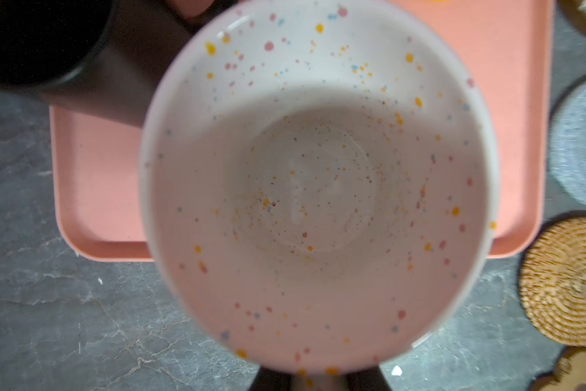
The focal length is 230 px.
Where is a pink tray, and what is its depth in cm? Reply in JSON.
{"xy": [500, 40], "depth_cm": 18.5}
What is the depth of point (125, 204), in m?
0.187
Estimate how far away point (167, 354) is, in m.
0.198
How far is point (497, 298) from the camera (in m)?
0.202
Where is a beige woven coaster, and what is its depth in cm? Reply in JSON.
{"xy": [581, 265], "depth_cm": 19.7}
